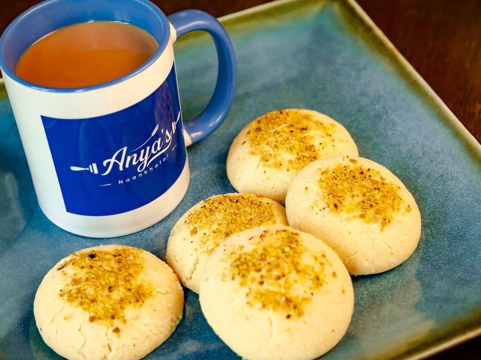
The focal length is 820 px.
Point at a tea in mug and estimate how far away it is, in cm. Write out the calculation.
Position in the image: (86, 55)
Endpoints: (16, 69), (155, 40)
Size in the image = √((155 - 16)² + (69 - 40)²) = 142 px
Actual size ≈ 6.7 cm
Depth = focal length · actual size / size in the image = 820 · 6.7 / 142 = 38.7 cm
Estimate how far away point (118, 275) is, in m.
0.356
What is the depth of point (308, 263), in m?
0.340
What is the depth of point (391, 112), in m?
0.450
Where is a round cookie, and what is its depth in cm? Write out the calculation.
Position in the image: (277, 295)
Endpoints: (204, 272), (350, 319)
Size in the image = √((350 - 204)² + (319 - 272)²) = 153 px
Actual size ≈ 6.3 cm
Depth = focal length · actual size / size in the image = 820 · 6.3 / 153 = 33.8 cm
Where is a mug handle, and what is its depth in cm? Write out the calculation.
Position in the image: (223, 70)
Endpoints: (202, 10), (214, 129)
Size in the image = √((214 - 202)² + (129 - 10)²) = 120 px
Actual size ≈ 6.3 cm
Depth = focal length · actual size / size in the image = 820 · 6.3 / 120 = 43.0 cm
